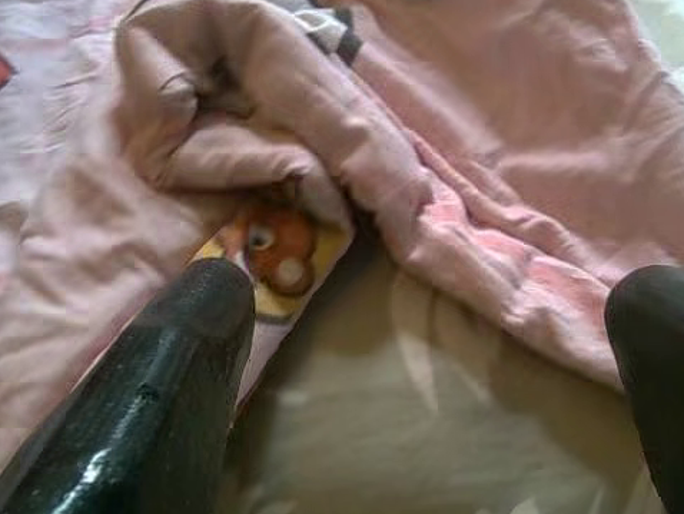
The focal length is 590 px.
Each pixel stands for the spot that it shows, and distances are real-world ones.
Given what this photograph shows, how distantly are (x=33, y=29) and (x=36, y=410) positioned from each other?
24.6 centimetres

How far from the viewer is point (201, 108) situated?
199mm

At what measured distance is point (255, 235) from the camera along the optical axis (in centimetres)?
19.3

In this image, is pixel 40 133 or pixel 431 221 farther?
pixel 40 133

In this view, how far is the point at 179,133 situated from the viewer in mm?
192

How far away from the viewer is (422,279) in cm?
20.7

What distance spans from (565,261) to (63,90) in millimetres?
247

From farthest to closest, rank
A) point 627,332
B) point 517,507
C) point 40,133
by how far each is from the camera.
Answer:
point 40,133
point 517,507
point 627,332

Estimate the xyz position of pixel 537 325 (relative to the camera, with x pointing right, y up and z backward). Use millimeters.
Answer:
(62, -22, -180)

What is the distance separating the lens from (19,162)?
10.40 inches

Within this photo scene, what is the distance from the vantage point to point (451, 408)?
7.38 inches

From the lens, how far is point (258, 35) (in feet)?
0.633

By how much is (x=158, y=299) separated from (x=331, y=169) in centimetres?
11.3

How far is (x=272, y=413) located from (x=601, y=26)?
18.0 cm

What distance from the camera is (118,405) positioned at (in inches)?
2.44

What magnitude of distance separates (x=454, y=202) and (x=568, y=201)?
1.65 inches

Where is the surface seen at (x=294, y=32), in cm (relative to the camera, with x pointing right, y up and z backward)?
(-1.6, 7.4, -19.4)

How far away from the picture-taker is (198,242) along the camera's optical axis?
7.37 inches

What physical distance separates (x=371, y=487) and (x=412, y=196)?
96 millimetres

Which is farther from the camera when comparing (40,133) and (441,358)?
(40,133)

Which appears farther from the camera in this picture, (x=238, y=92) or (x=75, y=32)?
(x=75, y=32)

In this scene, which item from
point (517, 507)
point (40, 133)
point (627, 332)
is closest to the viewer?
point (627, 332)

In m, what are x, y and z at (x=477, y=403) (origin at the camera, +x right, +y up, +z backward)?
(0.044, -0.048, -0.187)
